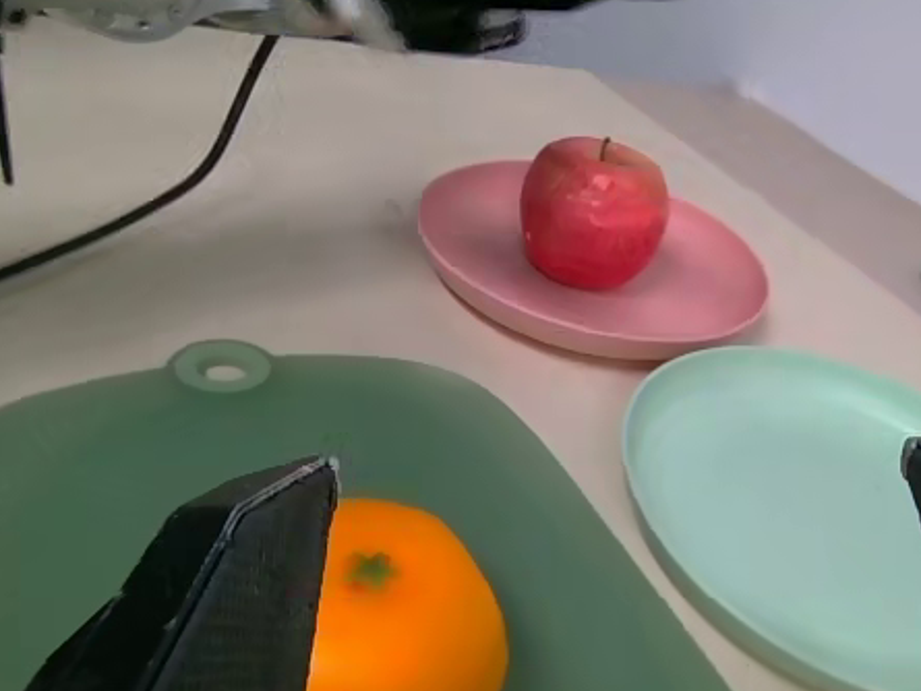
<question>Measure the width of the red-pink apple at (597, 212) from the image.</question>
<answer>8 centimeters.</answer>
